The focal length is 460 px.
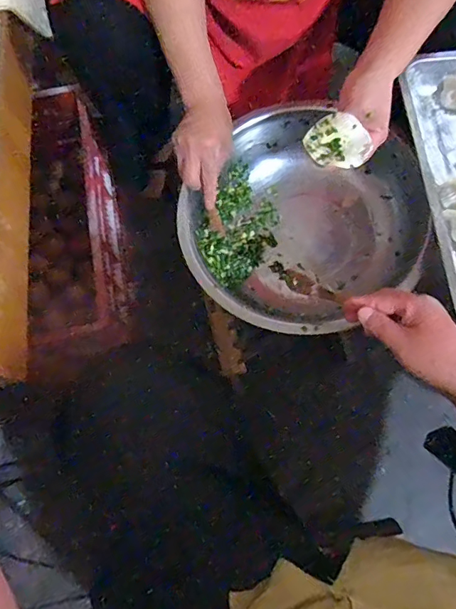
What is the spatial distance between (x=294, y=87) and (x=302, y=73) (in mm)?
27

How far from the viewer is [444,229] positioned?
54.9 cm

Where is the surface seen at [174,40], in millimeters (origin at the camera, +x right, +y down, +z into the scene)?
(-69, -343, 573)

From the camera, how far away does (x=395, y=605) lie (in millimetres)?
318

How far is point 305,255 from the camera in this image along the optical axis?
2.301ft

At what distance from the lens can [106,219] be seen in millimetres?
855

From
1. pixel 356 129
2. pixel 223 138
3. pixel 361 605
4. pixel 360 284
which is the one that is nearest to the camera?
pixel 361 605

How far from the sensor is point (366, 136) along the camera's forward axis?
0.527 m

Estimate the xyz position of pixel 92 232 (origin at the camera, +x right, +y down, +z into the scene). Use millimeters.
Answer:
(-219, -118, 744)

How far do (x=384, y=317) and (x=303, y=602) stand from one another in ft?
0.829

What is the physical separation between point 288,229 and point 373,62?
26.6cm

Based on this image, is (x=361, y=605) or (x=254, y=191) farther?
(x=254, y=191)

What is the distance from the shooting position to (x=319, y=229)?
27.76 inches

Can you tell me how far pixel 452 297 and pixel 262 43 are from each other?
0.499 meters

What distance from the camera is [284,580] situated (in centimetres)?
39.8

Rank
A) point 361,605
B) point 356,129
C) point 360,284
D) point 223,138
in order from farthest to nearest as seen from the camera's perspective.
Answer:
point 360,284, point 223,138, point 356,129, point 361,605

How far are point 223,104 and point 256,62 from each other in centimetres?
19.6

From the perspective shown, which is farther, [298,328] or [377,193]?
[377,193]

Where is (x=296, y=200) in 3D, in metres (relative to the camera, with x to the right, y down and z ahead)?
(0.111, -0.169, 0.721)

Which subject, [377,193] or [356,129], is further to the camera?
[377,193]

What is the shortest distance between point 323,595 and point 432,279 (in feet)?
1.221

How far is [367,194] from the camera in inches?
26.93

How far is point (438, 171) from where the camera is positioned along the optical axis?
1.883 feet
